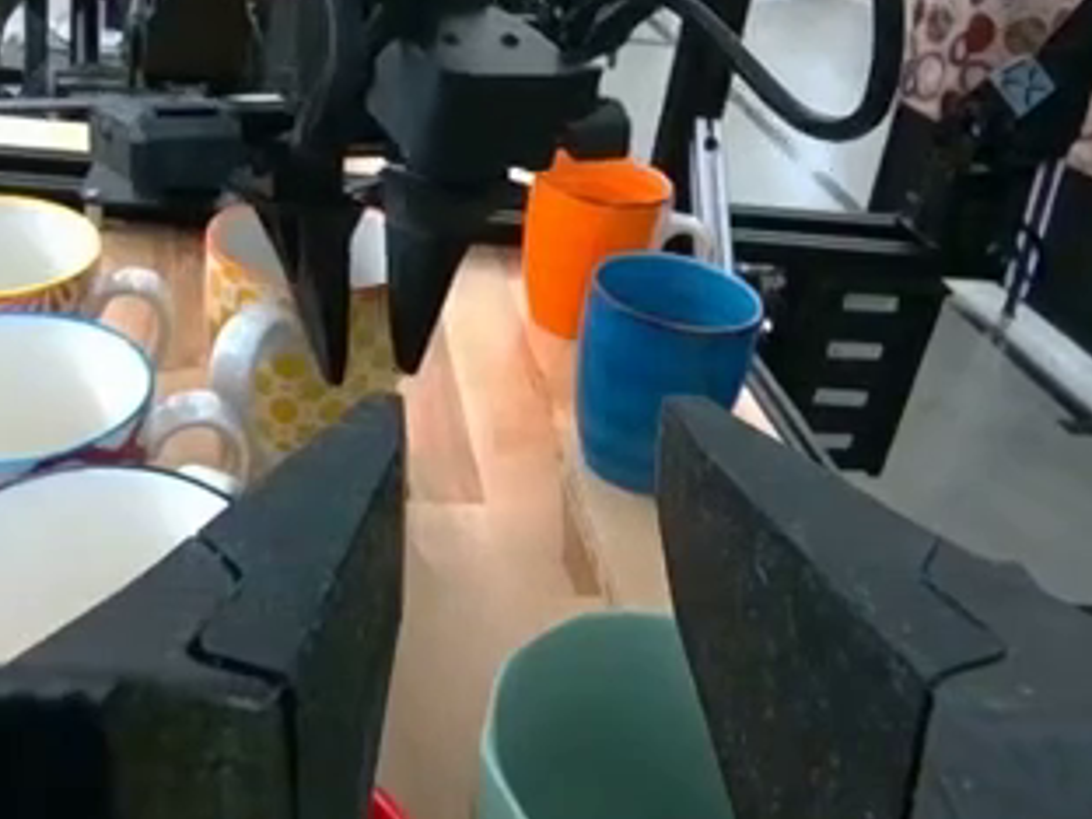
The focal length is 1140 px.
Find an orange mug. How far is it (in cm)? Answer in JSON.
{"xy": [596, 218], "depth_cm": 67.0}
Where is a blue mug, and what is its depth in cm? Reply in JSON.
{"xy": [642, 348], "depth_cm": 54.4}
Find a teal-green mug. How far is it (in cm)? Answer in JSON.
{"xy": [603, 785], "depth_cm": 30.4}
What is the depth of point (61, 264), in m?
0.41
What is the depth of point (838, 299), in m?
0.89
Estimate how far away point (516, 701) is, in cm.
27.4
